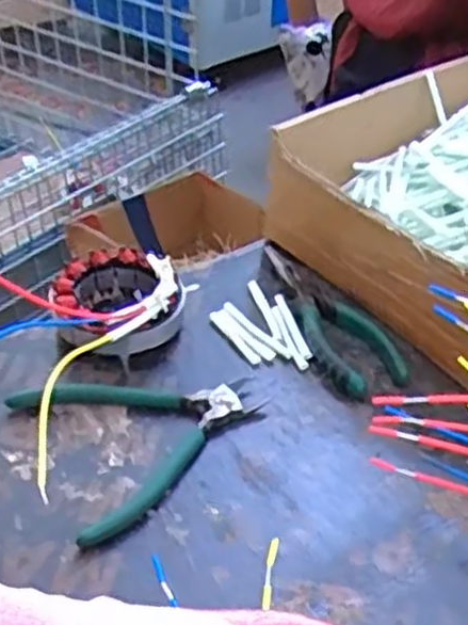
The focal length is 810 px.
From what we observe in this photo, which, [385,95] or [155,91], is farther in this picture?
[155,91]

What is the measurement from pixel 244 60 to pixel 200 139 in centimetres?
91.9

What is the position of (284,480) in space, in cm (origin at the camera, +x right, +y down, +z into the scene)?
(2.9, 9.8, 46.6)

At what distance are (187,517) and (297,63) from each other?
2.922ft

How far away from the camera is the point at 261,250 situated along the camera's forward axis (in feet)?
2.059

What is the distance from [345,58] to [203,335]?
0.678 m

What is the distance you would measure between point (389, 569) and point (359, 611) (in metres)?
0.033

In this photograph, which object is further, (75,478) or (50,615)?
(75,478)

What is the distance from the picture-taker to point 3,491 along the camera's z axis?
455 millimetres

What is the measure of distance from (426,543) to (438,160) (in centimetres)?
33.9

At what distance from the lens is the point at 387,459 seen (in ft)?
1.545

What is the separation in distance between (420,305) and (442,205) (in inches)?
5.01

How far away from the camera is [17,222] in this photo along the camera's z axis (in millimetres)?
1143

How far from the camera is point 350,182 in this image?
0.664 metres

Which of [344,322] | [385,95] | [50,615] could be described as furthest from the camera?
[385,95]

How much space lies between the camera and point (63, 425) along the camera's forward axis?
0.497 m

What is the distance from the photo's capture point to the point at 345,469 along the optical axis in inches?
18.48

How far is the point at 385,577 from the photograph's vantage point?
41.8 cm

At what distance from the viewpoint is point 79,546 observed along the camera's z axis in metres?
0.426

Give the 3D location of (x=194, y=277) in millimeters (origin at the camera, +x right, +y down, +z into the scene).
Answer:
(-28, -24, 607)

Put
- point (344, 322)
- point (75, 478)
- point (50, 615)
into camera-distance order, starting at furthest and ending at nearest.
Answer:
1. point (344, 322)
2. point (75, 478)
3. point (50, 615)

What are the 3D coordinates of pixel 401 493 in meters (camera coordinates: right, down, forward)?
(0.098, 0.106, 0.465)
